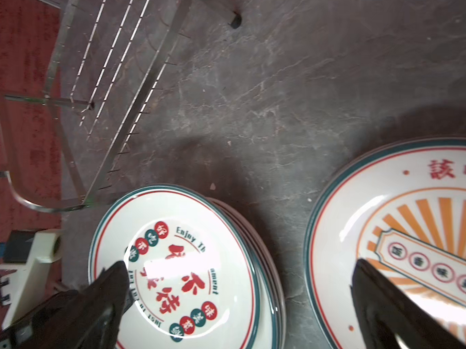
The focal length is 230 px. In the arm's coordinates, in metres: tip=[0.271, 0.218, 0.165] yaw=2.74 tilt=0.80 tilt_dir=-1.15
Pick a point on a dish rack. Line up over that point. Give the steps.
Dish rack: at (144, 54)
Going straight down, the gripper lands at: (319, 217)
Gap right in the image ≈ -0.297 m
Gap up in the image ≈ 0.208 m
Image right, in the arm's axes = (cos(yaw), sin(yaw)) = (cos(2.74), sin(2.74)) = (-0.920, 0.391)
Image up, in the arm's axes = (-sin(yaw), cos(yaw)) = (-0.391, -0.920)
Move = gap right × image right + gap up × image up = -0.297 × (-0.920, 0.391) + 0.208 × (-0.391, -0.920) = (0.192, -0.307) m
Goal = tip + move = (0.271, 0.218) + (0.192, -0.307) = (0.463, -0.089) m
Distance to move = √(0.192² + (-0.307)²) = 0.362 m
Lined up before the move (within 0.02 m)? 0.362 ≥ 0.02, so no
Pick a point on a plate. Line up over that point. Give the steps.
Plate: at (176, 240)
Going straight down, the gripper lands at: (319, 217)
Gap right in the image ≈ -0.154 m
Gap up in the image ≈ -0.042 m
Image right, in the arm's axes = (cos(yaw), sin(yaw)) = (cos(2.74), sin(2.74)) = (-0.920, 0.391)
Image up, in the arm's axes = (-sin(yaw), cos(yaw)) = (-0.391, -0.920)
Move = gap right × image right + gap up × image up = -0.154 × (-0.920, 0.391) + (-0.042) × (-0.391, -0.920) = (0.158, -0.022) m
Goal = tip + move = (0.271, 0.218) + (0.158, -0.022) = (0.429, 0.196) m
Distance to move = √(0.158² + (-0.022)²) = 0.160 m
Lined up before the move (within 0.02 m)? 0.160 ≥ 0.02, so no
